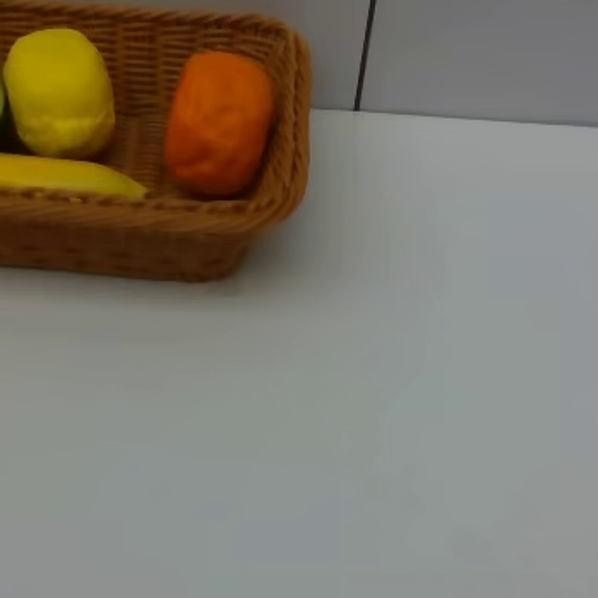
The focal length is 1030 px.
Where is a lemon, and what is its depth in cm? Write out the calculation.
Position in the image: (53, 72)
Edge pixels: (44, 30), (76, 156)
Span in the image = sqrt((76 - 44)**2 + (156 - 30)**2) = 130 px
Actual span ~ 7.3 cm
Distance from the camera = focal length * actual span / span in the image = 1030 * 7.3 / 130 = 57.8 cm
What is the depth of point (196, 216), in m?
0.49
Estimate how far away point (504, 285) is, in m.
0.57
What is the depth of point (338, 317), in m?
0.55
